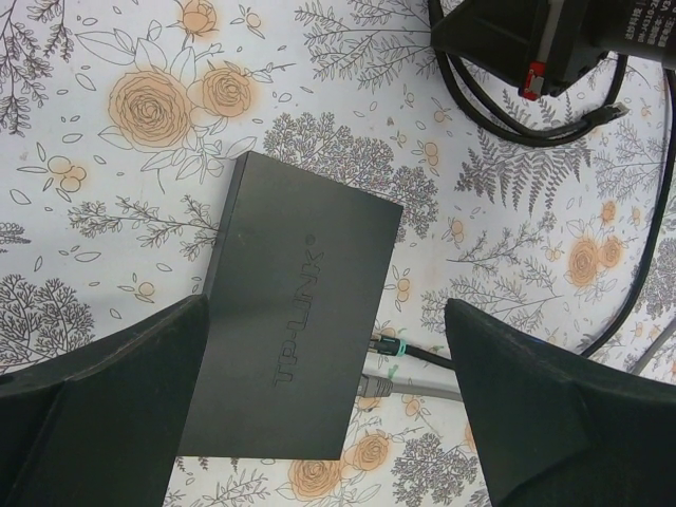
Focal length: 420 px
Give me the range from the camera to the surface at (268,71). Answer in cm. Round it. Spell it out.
Twenty-four centimetres
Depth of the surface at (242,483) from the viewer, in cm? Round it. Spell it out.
Twenty-five centimetres
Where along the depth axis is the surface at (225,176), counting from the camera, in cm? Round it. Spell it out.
Twenty-three centimetres
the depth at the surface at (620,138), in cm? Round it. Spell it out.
Thirty-eight centimetres
